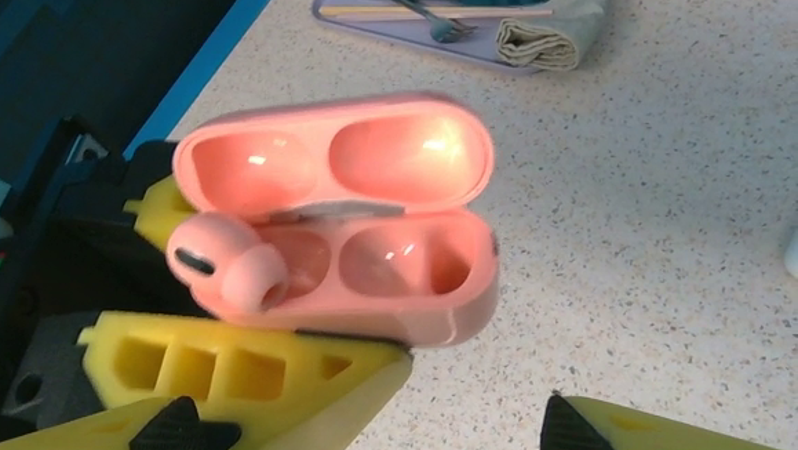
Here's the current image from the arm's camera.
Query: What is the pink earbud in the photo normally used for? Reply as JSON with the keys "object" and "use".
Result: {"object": "earbud", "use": "listening to audio"}
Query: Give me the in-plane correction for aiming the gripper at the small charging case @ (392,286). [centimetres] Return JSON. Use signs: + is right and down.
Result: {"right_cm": 0.5, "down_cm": -1.7}
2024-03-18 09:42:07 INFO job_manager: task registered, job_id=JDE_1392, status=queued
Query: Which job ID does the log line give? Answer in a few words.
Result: JDE_1392
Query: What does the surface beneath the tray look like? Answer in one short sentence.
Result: It is a pale surface covered in small dark speckles.
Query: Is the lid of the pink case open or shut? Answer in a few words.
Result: The lid is open.
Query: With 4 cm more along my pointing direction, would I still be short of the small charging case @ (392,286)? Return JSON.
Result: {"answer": false}
